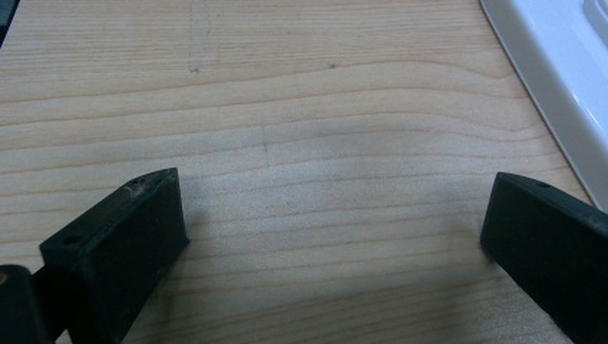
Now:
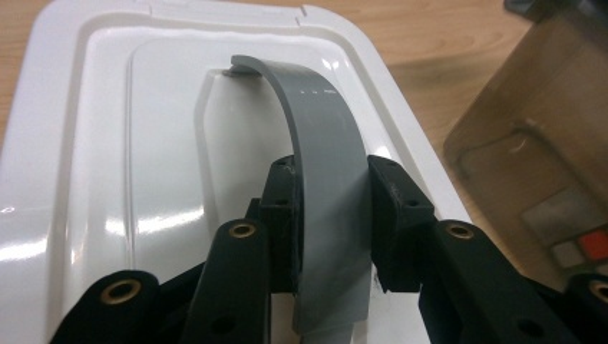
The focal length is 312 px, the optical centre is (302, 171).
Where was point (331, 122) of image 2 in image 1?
out of view
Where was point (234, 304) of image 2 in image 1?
on the gripper
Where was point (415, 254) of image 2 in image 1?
on the gripper
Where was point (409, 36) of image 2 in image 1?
out of view
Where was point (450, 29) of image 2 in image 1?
out of view
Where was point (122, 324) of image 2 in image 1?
on the gripper
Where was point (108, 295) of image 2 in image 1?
on the gripper
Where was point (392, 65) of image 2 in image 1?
out of view
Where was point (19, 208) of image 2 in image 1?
out of view
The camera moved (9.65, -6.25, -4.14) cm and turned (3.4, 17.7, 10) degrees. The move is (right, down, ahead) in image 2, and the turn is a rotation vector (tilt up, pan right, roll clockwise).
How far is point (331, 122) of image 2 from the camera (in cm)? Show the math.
Match in image 1: out of view, so can't triangulate
Estimated depth ≈ 9.8 cm
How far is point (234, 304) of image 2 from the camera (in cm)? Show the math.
Match in image 1: it moves with the camera, so can't triangulate
Estimated depth ≈ 5.2 cm
